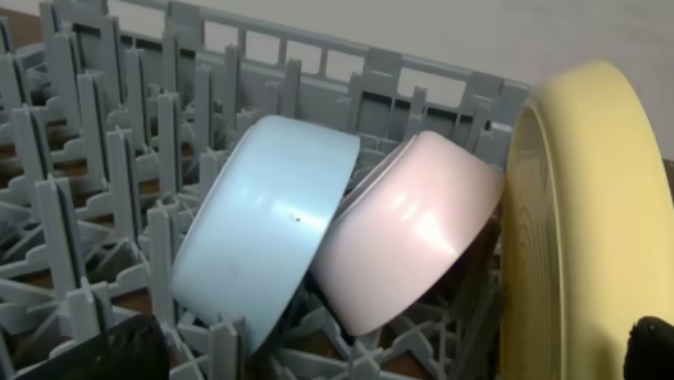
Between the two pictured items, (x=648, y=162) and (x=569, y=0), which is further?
(x=569, y=0)

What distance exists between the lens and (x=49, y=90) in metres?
0.463

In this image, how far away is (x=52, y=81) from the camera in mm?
466

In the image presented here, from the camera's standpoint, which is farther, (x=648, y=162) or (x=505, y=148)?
(x=505, y=148)

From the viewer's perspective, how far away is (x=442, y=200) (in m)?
0.231

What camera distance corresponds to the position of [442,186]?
235 millimetres

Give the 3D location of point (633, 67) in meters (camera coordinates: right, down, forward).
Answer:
(0.339, -0.139, 0.527)

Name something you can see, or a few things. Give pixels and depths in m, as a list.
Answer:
- plate (593,231): 0.113 m

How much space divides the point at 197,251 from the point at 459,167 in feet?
0.424

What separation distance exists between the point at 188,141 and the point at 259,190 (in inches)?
9.21

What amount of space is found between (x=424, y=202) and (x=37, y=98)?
1.270 ft

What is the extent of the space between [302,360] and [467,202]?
0.401 ft

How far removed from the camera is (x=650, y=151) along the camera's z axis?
12.1 centimetres

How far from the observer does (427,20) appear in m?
0.550

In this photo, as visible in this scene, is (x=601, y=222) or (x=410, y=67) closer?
(x=601, y=222)

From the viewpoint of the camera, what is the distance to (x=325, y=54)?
0.450m

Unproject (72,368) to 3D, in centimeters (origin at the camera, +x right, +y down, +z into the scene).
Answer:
(-3.9, 2.7, 8.0)

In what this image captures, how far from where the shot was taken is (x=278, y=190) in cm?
21.6
